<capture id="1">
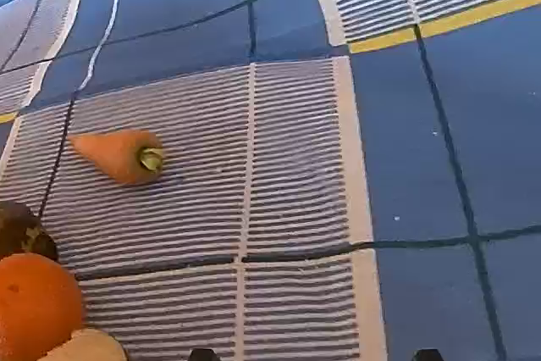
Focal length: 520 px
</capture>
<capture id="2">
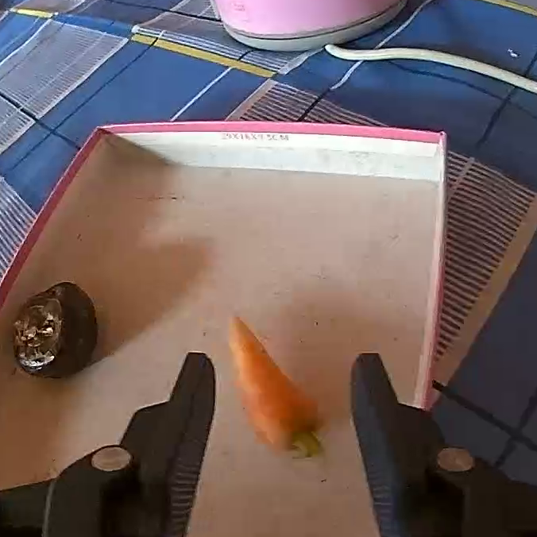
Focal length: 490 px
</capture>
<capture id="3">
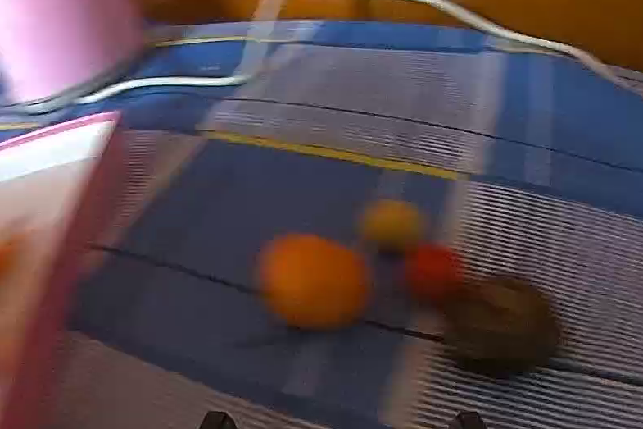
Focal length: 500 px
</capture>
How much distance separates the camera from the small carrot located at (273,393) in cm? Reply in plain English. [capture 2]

Depth: 16.4cm.

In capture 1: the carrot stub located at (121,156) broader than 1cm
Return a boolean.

True

